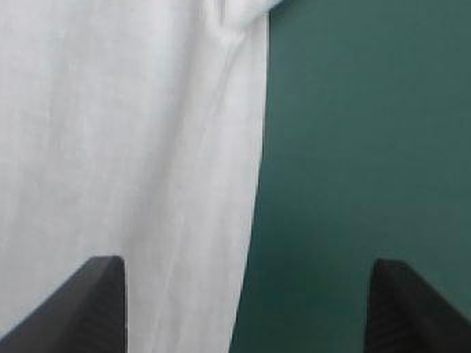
<question>To get the tool pointing straight at the T-shirt at (35,6), which way do I go and by how much, in millimetres? Leave out the unit. Count left and down as positive.</question>
<answer>+62, -36</answer>
<question>Along the approach vector, what's the offset from the TCP to the T-shirt at (35,6), in millimetres? Leave out the unit.</question>
<answer>99</answer>
